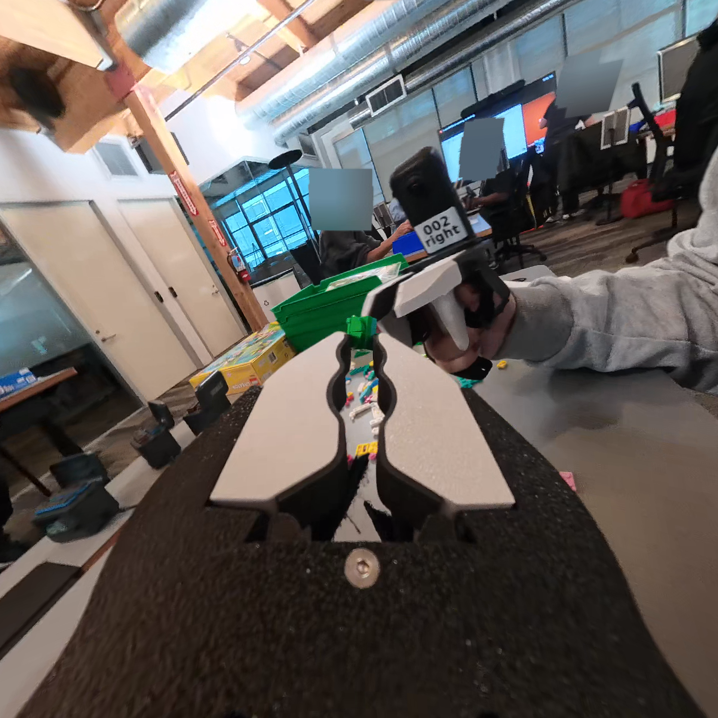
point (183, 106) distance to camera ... 365.9 centimetres
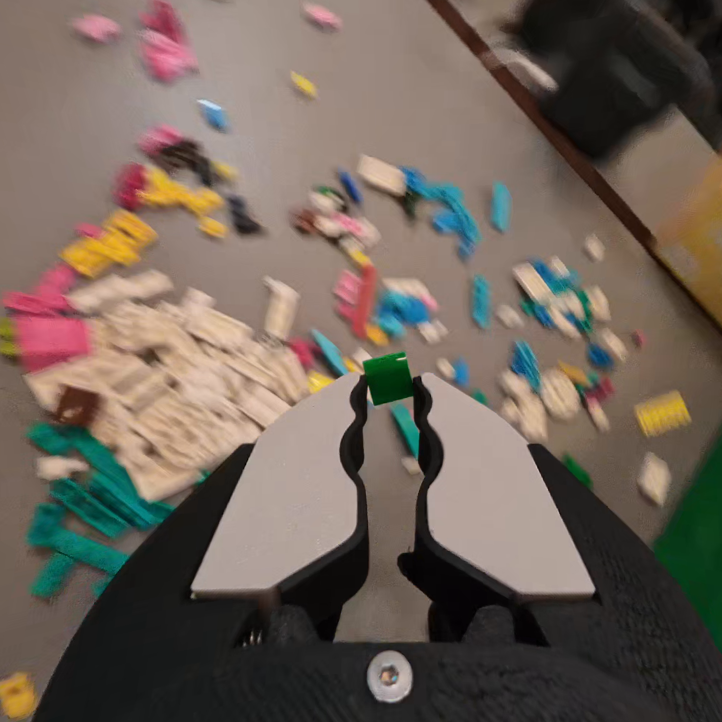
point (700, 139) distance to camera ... 38.5 centimetres
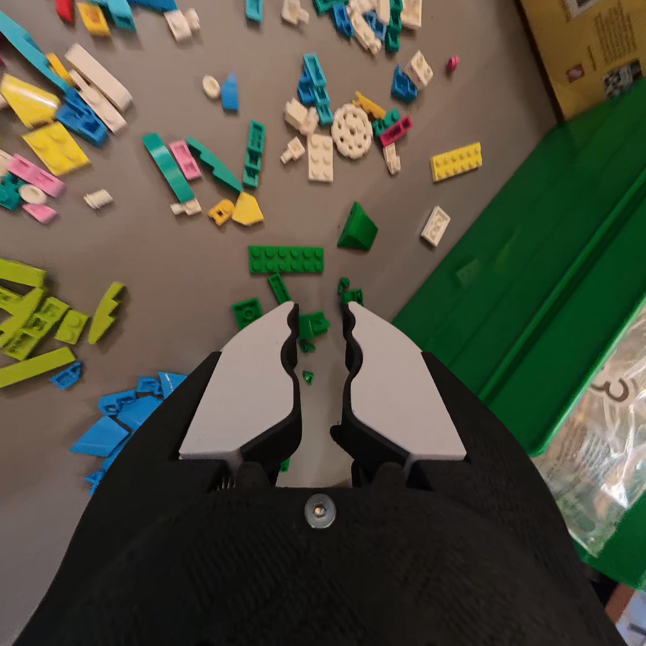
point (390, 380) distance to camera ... 8.3 centimetres
